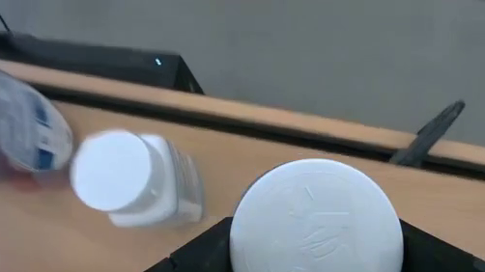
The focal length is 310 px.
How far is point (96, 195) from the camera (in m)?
0.146
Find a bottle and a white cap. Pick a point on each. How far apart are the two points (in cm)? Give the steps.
Bottle: at (135, 179), depth ≈ 14.7 cm
White cap: at (116, 169), depth ≈ 14.9 cm
Offset across the image ≈ 1.2 cm
Depth offset = 14.9 − 14.7 = 0.2 cm
Straight-line distance = √(offset across the image² + depth offset²) = √(1.2² + 0.2²) = 1.2 cm
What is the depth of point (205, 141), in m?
0.238
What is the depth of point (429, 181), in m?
0.225
